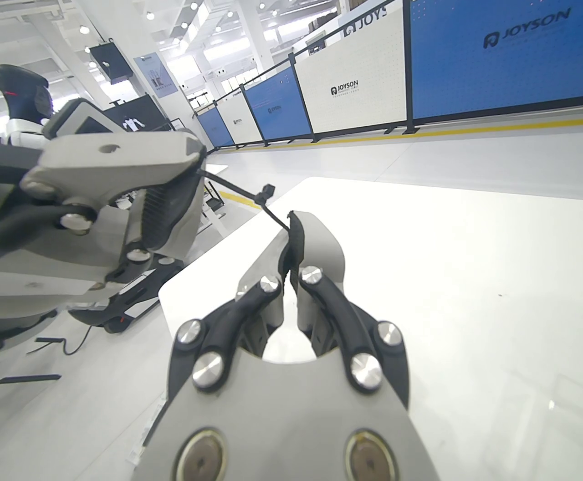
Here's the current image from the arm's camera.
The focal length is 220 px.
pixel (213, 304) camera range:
42.0 centimeters
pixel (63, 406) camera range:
125.5 centimeters
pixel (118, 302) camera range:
140.9 centimeters
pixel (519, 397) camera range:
18.8 centimeters
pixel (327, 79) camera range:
235.5 centimeters
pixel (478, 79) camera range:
161.5 centimeters
